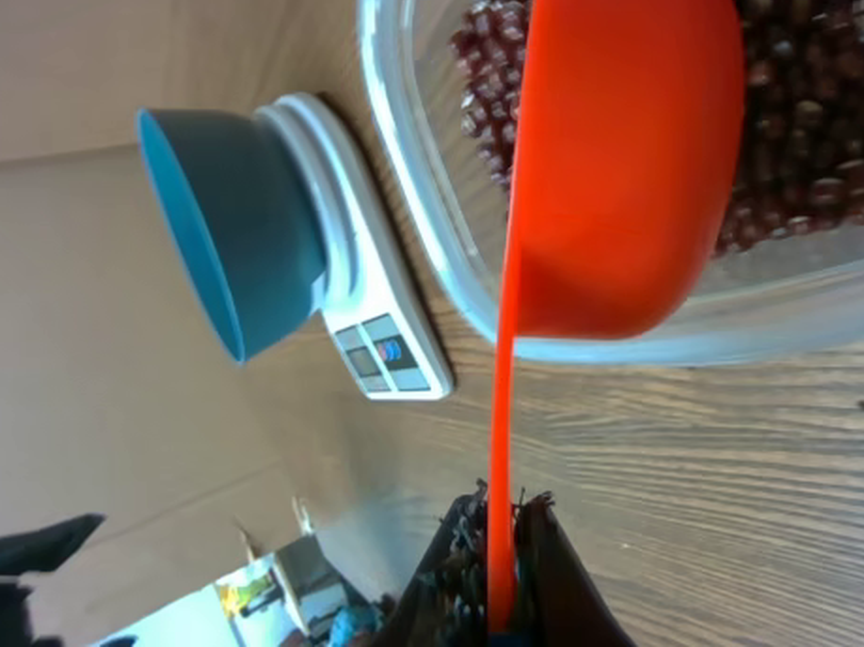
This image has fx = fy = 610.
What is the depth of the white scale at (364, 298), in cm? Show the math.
Actual size ≈ 21.4 cm
Edges: (282, 97), (406, 400)
Size in pixels = √((406 − 282)² + (400 − 97)²) = 327 px
Depth = focal length × actual size / size in pixels = 610 × 21.4 / 327 = 39.9 cm
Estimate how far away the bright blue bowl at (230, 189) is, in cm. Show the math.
Actual size ≈ 13.7 cm
Edges: (196, 112), (290, 331)
Size in pixels = √((290 − 196)² + (331 − 112)²) = 238 px
Depth = focal length × actual size / size in pixels = 610 × 13.7 / 238 = 35.1 cm
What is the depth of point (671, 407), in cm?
23.4
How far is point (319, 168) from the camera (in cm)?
35.8
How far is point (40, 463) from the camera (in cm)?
91.4
